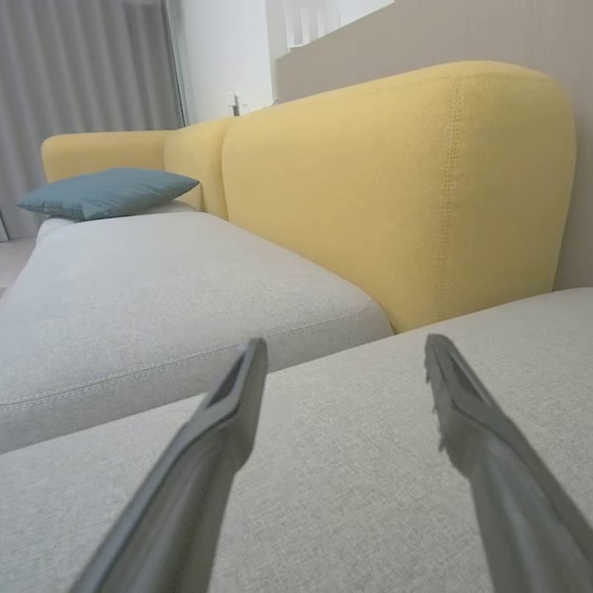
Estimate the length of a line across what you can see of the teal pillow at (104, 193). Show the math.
Actual size ≈ 65.2 cm
Opposite edges: (18, 206), (196, 181)
Apparent size = √((196 - 18)² + (206 - 181)²) = 180 px
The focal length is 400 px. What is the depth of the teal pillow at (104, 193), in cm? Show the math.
Depth = focal length × actual size / apparent size = 400 × 65.2 / 180 = 144.9 cm
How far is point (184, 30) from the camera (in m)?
2.60
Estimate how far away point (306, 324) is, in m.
0.56
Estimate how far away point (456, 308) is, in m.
0.62
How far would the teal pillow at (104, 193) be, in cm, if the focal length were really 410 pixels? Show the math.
Depth = focal length × actual size / apparent size = 410 × 65.2 / 180 = 148.5 cm
